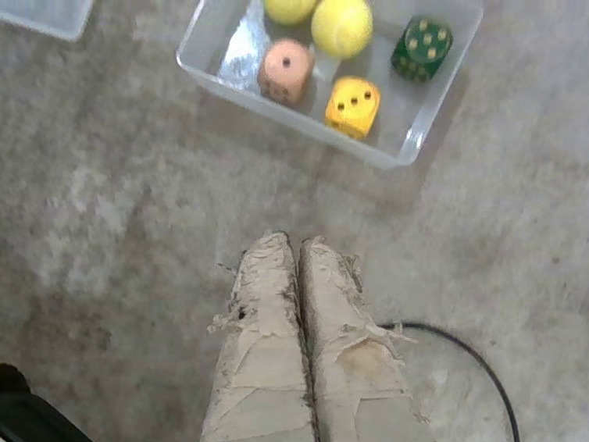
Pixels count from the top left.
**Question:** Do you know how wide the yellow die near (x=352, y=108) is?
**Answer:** About 5.0 centimetres

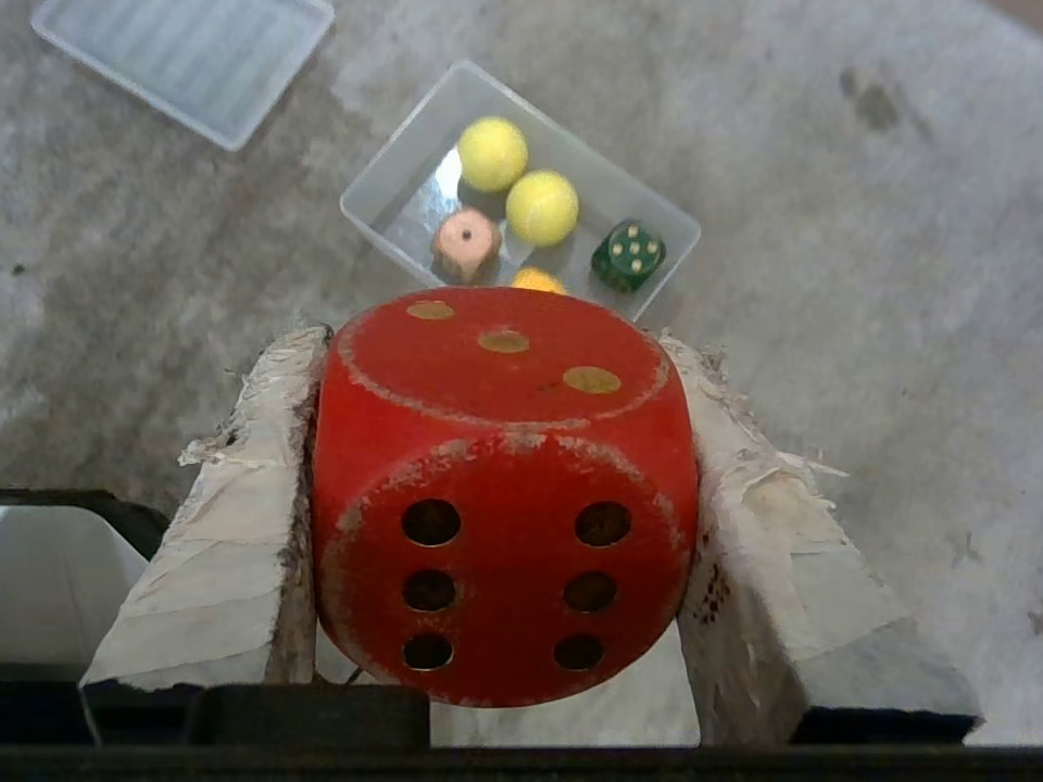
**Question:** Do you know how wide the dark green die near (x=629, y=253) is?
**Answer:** About 5.1 centimetres

